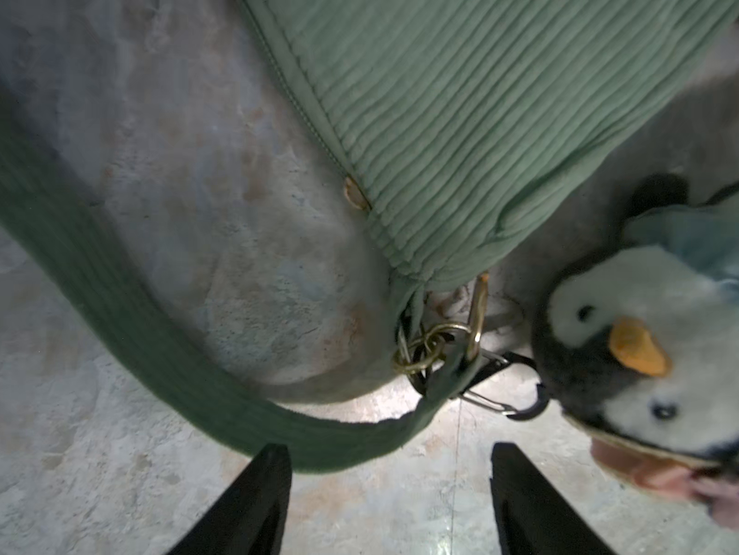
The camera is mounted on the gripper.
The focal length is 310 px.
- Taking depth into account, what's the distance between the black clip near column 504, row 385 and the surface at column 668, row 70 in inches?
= 4.5
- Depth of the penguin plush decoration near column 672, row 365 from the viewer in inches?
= 3.0
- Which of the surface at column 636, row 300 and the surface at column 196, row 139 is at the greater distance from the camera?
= surface at column 196, row 139
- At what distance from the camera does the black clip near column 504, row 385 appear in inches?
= 5.1
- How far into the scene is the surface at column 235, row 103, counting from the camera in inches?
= 4.4
